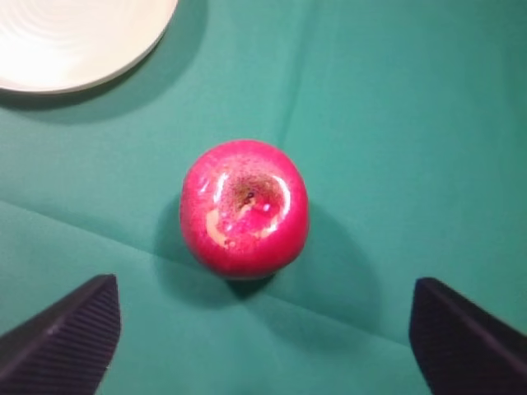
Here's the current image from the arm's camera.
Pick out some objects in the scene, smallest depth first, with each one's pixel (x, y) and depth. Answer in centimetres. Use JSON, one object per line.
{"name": "red apple", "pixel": [244, 212], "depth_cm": 20.7}
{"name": "white plate", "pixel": [47, 46], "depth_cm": 29.7}

